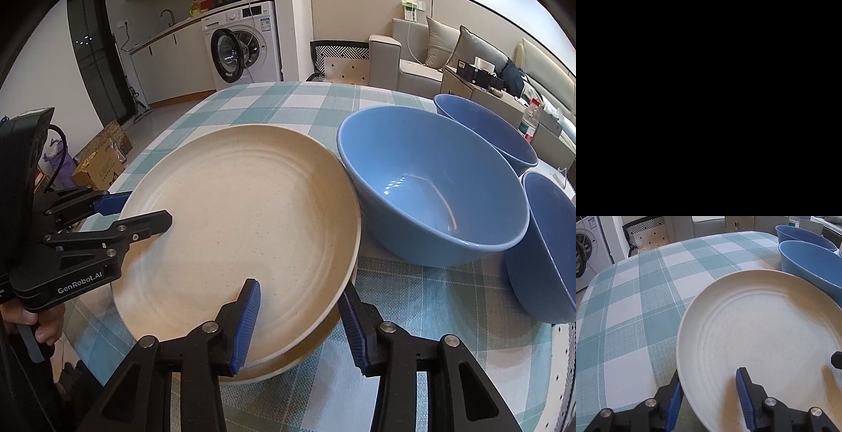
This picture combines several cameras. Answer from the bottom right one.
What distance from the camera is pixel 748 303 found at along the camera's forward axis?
0.175 m

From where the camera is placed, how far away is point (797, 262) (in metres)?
0.249

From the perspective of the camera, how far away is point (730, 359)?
13.6cm

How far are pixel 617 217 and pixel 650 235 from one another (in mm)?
560

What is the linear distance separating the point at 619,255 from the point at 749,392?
5.664 ft

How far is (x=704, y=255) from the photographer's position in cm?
39.2

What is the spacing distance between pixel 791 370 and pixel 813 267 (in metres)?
0.243

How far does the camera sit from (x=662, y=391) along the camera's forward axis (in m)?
0.086

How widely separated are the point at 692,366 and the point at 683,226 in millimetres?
1371

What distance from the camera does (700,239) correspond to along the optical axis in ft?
1.607

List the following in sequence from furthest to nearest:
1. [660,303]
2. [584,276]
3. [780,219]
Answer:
[584,276] > [780,219] > [660,303]

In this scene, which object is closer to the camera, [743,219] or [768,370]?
[768,370]

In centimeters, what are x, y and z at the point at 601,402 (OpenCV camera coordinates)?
(-14.3, 10.0, 15.0)

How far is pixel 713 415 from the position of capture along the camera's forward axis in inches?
3.82

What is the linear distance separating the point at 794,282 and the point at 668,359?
0.189m

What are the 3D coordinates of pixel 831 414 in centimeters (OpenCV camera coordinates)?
(11.6, 8.4, 9.4)

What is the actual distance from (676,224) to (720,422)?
1407 mm

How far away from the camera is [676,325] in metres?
0.229

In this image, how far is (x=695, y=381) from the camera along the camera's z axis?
111 mm

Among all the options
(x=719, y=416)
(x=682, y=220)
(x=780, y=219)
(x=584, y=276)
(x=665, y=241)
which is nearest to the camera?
(x=719, y=416)

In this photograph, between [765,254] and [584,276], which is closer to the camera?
[765,254]

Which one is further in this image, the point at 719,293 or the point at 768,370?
the point at 719,293

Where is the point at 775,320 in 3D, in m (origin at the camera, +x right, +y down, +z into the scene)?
(0.074, -0.004, 0.165)
